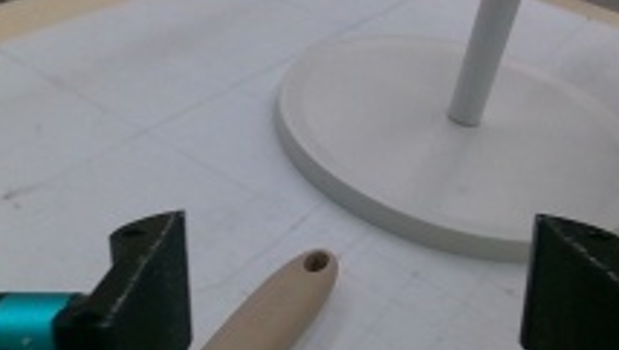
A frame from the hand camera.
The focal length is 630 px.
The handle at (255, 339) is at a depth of 20.6 centimeters.
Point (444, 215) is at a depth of 28.5 centimeters.
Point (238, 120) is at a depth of 34.6 centimeters.
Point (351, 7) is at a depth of 50.1 centimeters.
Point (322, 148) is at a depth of 31.4 centimeters.
